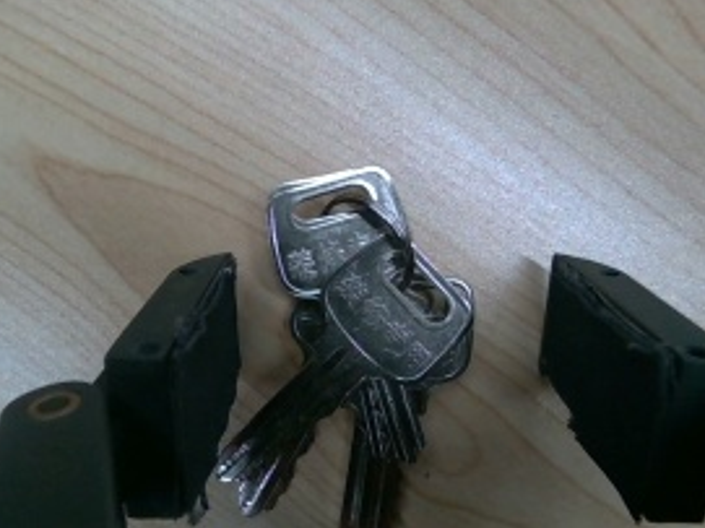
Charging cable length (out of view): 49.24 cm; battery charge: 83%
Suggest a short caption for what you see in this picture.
Bunch of keys between gripper fingers

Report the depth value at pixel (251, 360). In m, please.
0.106

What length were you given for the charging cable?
The charging cable's length was given as 49.24 cm.

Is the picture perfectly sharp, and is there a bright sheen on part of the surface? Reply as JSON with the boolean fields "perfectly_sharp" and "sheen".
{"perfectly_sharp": false, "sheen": true}

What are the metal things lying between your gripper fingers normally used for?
Opening and closing locks

